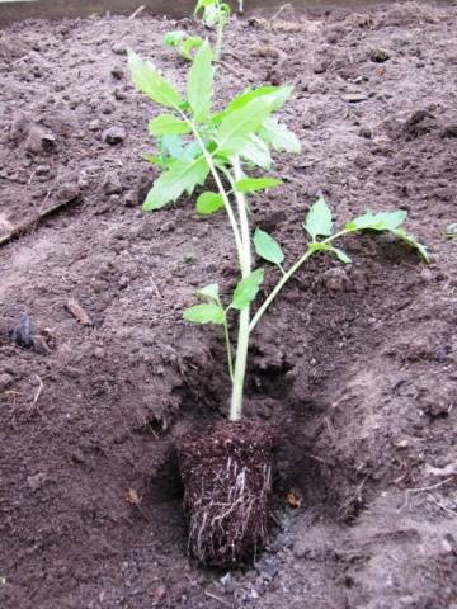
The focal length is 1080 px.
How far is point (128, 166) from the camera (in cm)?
90.7
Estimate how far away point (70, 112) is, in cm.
97.7
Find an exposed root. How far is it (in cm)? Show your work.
Position in the image: (227, 494)
Edge pixels: (222, 566), (232, 424)
Size in pixels = √((232 - 222)² + (566 - 424)²) = 142 px
Real size ≈ 9.3 cm
Depth = focal length · real size / size in pixels = 1080 · 9.3 / 142 = 70.7 cm
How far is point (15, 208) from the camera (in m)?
0.883
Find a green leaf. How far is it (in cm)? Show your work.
Position in the image: (201, 83)
Edge pixels: (198, 122), (205, 41)
Size in pixels = √((205 - 198)² + (122 - 41)²) = 81 px
Real size ≈ 5.6 cm
Depth = focal length · real size / size in pixels = 1080 · 5.6 / 81 = 74.7 cm
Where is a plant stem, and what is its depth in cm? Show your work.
Position in the image: (245, 311)
Edge pixels: (238, 159), (240, 418)
Size in pixels = √((240 - 238)² + (418 - 159)²) = 259 px
Real size ≈ 17.8 cm
Depth = focal length · real size / size in pixels = 1080 · 17.8 / 259 = 74.2 cm
